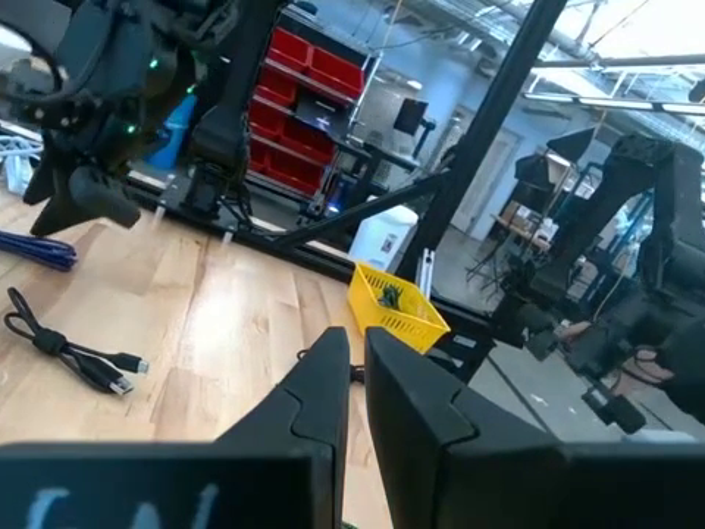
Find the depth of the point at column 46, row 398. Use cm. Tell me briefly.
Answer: Maybe 29.8 centimetres.
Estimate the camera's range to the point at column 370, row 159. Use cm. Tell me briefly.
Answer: About 368.4 centimetres.
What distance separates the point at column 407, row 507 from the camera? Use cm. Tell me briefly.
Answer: It's roughly 7.5 centimetres from the lens.
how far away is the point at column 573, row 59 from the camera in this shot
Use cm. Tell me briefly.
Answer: Looks like 453.6 centimetres.
